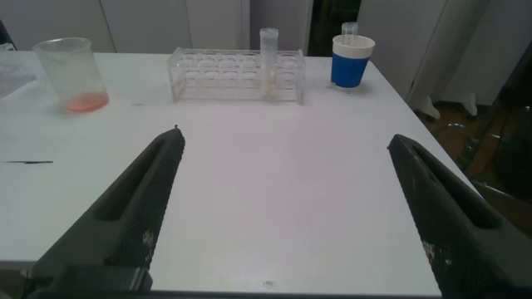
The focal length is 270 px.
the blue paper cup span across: 63 millimeters
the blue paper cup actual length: 100 millimeters
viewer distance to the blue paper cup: 490 millimeters
